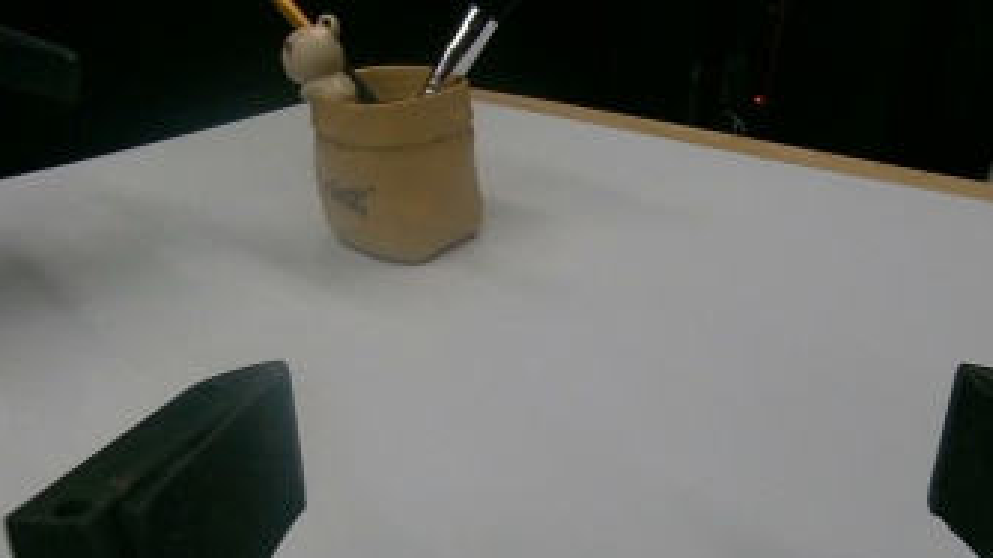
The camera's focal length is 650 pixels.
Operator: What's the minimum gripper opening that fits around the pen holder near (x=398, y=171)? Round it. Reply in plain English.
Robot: About 8 centimeters, judging by the image.
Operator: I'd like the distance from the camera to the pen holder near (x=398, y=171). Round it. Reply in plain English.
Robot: The camera is 29 centimeters from the pen holder near (x=398, y=171).
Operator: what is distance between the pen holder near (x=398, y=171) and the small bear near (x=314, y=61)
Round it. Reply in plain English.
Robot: Straight line: 6 centimeters.
